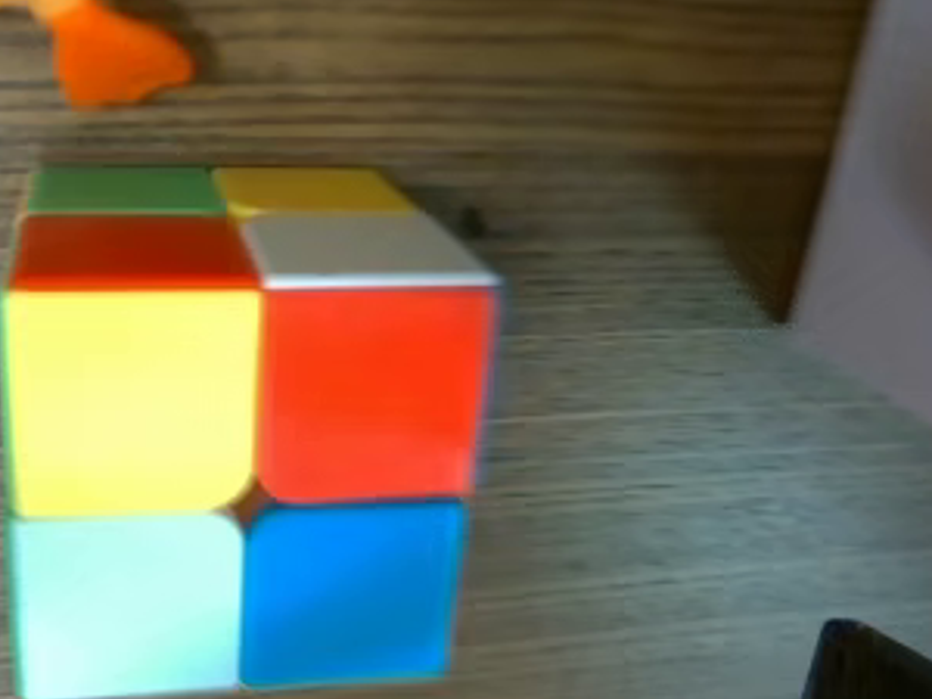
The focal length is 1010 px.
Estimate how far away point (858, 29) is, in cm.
15.4
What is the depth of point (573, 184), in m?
0.155
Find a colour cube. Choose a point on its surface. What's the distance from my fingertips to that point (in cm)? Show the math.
Where the fingertips would meet: pixel (319, 670), depth ~ 9.5 cm
Colour cube: pixel (246, 327), depth ~ 10.0 cm
Forward = object depth - fingertip depth = 10.0 - 9.5 = 0.5 cm
Right of the fingertips ~ -0.7 cm
Down from the fingertips ~ -3.2 cm
Distance = sqrt(forward**2 + right**2 + down**2) = sqrt(0.5**2 + (-0.7)**2 + (-3.2)**2) = 3.3 cm
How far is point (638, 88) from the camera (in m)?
0.151
